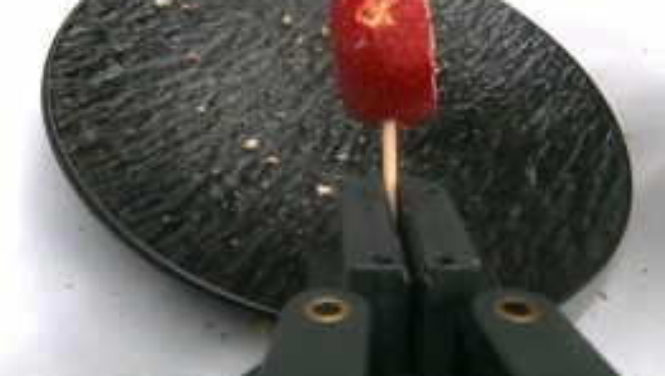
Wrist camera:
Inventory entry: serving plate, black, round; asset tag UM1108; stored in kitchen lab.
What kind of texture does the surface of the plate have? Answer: It has a rough, rippled texture that looks a bit like slate.
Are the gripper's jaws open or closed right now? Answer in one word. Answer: Closed
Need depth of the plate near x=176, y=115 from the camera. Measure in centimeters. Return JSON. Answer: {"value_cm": 18.6}
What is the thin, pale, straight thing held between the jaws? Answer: A wooden stick
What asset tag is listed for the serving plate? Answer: UM1108
